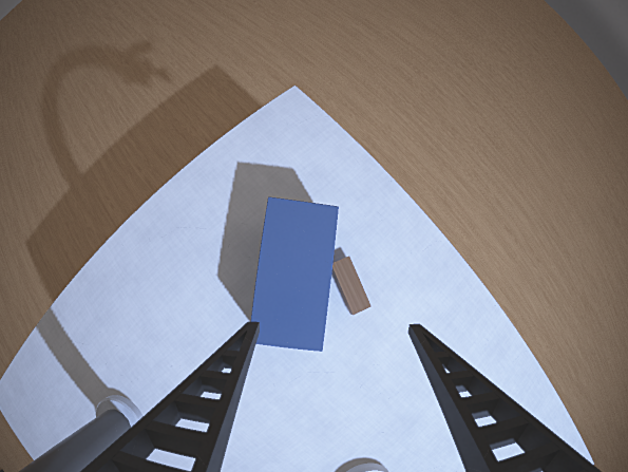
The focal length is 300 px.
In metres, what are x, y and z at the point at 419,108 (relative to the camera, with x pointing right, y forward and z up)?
(0.569, 1.431, 0.689)

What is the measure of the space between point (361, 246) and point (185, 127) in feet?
4.01

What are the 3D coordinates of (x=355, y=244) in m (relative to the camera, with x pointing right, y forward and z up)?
(0.061, 0.435, -0.012)

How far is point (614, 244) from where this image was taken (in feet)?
4.84

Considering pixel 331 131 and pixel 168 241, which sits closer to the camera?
pixel 168 241

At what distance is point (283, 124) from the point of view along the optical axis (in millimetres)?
459

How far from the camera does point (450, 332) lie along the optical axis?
1.395ft

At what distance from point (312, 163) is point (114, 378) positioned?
472 millimetres

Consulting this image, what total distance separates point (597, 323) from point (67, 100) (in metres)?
3.81

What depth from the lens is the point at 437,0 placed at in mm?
1686

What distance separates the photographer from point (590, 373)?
127.1cm

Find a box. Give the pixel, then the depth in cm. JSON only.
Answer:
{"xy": [295, 274], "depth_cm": 32.1}

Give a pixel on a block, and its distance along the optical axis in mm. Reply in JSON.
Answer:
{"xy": [350, 285], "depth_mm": 404}

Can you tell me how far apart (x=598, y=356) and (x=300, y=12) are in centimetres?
311.6

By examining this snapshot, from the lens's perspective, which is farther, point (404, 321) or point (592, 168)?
point (592, 168)

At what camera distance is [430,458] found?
382 millimetres

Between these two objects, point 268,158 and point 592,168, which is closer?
point 268,158

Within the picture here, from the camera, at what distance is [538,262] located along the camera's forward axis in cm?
135.1

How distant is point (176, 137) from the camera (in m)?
1.27
